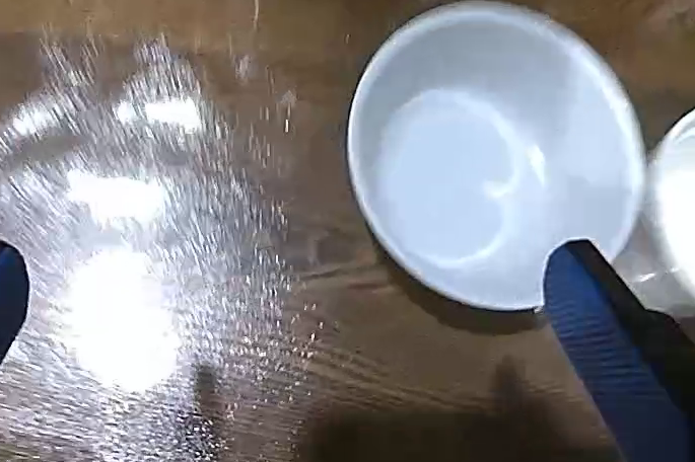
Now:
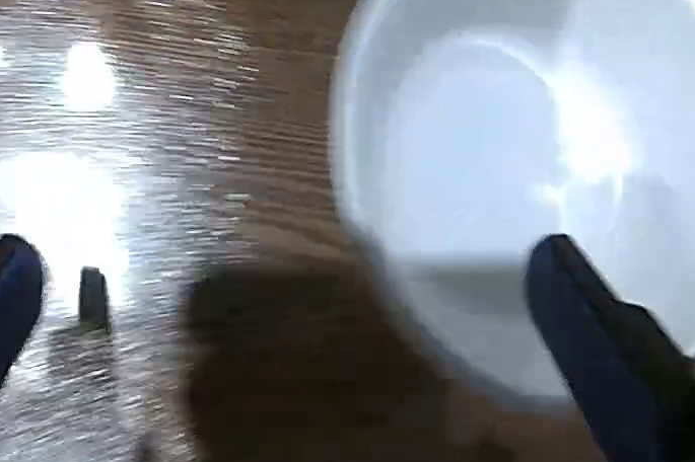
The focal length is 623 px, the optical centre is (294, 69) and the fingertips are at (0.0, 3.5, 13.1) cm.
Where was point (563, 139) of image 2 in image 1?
[501, 159]
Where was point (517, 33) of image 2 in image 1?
[469, 92]
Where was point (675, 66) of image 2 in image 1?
[573, 108]
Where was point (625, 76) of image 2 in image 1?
[541, 120]
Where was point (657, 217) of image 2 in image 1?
[563, 210]
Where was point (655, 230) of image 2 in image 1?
[561, 219]
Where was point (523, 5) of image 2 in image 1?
[470, 74]
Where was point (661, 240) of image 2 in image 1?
[565, 224]
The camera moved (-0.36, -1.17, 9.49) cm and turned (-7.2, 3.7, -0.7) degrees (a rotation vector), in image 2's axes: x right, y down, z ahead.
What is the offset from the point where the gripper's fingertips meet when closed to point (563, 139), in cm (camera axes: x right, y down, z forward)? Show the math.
Match in image 1: (501, 159)
Lens distortion: significant, but it mostly cancels in the depth
Corrected for the turn = (501, 159) rotated by (7.2, -3.7, 0.7) degrees = (455, 81)
Disparity in x = 455 - 563 = -108 px
Pixels from centre = 455 - 294 = 161 px
Depth = (focal length * move right - pixels from centre * move ahead) / disparity = (623 * (-0.36) - 161 * 9.49) / (-108) = (-224.28 - 1527.89) / (-108) = -1752.17 / (-108) = 16.2 cm
Right of the camera ~ 7.5 cm
Down from the camera ~ 2.0 cm
From the fingertips = (right, down, depth) - fingertips = (7.5, 2.0, 16.2) - (0.0, 3.5, 13.1) = (7.5, -1.5, 3.1) cm
Would closing now pinch that exact spot? no
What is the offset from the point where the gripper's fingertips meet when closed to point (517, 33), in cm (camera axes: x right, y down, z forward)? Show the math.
Match in image 1: (469, 92)
Lens distortion: small
Corrected for the turn = (469, 92) rotated by (7.2, -3.7, 0.7) degrees = (427, 16)
Disparity in x = 427 - 517 = -90 px
Pixels from centre = 427 - 294 = 133 px
Depth = (focal length * move right - pixels from centre * move ahead) / disparity = (623 * (-0.36) - 133 * 9.49) / (-90) = (-224.28 - 1262.17) / (-90) = -1486.45 / (-90) = 16.5 cm
Right of the camera ~ 6.2 cm
Down from the camera ~ -1.0 cm
From the fingertips = (right, down, depth) - fingertips = (6.2, -1.0, 16.5) - (0.0, 3.5, 13.1) = (6.2, -4.5, 3.4) cm
Would closing now pinch that exact spot? no
